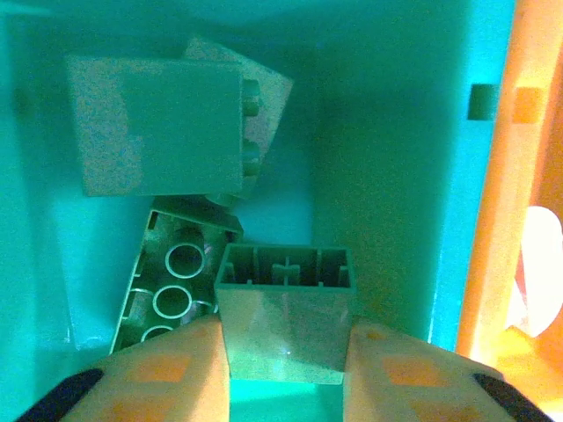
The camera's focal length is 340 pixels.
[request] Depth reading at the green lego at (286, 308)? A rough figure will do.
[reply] Relative to the camera, the green lego at (286, 308) sits at a depth of 8 centimeters.
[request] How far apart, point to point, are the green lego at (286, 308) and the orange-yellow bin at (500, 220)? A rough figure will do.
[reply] The green lego at (286, 308) and the orange-yellow bin at (500, 220) sit about 5 centimeters from each other.
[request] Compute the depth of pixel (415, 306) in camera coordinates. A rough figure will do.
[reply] The camera is separated from pixel (415, 306) by 9 centimeters.
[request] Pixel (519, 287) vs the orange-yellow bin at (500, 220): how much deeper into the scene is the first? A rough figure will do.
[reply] Pixel (519, 287) sits deeper in the scene than the orange-yellow bin at (500, 220), by 6 centimeters.
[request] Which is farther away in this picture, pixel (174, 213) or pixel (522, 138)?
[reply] Of pixel (174, 213) and pixel (522, 138), the one sitting further away is pixel (174, 213).
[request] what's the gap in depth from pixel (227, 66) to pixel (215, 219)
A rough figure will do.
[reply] The additional distance from the camera to pixel (215, 219), beyond pixel (227, 66), is 4 centimeters.
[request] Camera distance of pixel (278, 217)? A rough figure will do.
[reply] The scene depth at pixel (278, 217) is 14 centimeters.
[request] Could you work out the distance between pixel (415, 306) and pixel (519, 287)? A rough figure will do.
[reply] Pixel (415, 306) and pixel (519, 287) sit about 8 centimeters from each other.
